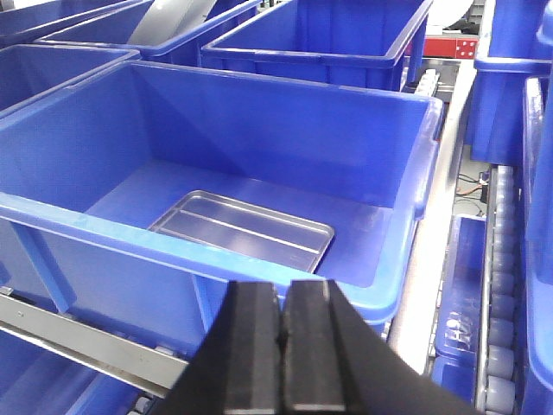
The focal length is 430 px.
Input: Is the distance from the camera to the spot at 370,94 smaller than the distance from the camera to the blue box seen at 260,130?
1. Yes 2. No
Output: 1
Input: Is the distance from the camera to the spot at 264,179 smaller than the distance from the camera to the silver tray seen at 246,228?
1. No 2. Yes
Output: 1
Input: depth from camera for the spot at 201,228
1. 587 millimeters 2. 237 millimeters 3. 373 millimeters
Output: 1
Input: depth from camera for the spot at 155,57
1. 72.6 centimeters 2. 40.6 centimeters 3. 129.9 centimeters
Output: 1
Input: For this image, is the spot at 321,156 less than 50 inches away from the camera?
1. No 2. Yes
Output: 2
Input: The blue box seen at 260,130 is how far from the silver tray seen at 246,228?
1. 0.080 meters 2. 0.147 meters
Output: 2
